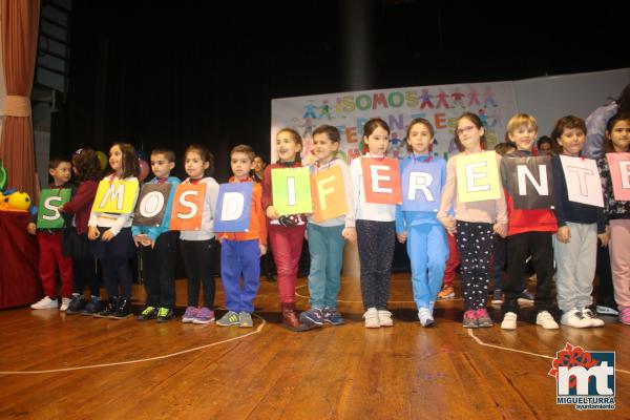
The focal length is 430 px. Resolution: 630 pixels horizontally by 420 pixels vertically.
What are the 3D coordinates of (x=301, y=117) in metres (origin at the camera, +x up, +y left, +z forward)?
(1.24, 0.18, 5.72)

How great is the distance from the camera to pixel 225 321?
270 cm

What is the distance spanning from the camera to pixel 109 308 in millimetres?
3137

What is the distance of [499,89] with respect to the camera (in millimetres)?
5270

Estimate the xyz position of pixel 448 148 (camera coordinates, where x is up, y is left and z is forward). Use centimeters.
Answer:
(76, -165, 529)

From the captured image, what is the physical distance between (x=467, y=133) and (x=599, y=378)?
1.54m

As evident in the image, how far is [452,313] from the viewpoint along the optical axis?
3.01m

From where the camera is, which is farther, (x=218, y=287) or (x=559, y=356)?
(x=218, y=287)

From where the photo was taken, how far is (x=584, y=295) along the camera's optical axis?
8.48 feet

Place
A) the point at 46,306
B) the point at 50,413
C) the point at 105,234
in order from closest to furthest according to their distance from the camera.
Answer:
the point at 50,413
the point at 105,234
the point at 46,306

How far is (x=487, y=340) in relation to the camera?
2.21 meters

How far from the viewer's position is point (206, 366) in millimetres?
1850

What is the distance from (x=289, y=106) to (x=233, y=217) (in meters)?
3.38

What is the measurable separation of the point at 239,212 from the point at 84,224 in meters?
1.43

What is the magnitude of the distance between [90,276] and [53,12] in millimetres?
4213

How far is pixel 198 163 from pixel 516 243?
2.10 meters

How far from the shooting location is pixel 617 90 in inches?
197

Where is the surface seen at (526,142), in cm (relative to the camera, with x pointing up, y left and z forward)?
(41, -128, 260)

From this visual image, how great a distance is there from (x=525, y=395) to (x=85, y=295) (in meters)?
4.09

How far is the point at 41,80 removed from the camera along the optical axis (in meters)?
5.60

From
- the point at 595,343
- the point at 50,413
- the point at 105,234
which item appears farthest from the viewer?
the point at 105,234

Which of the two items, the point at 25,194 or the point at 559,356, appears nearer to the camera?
the point at 559,356

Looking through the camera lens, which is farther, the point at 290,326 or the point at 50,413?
the point at 290,326
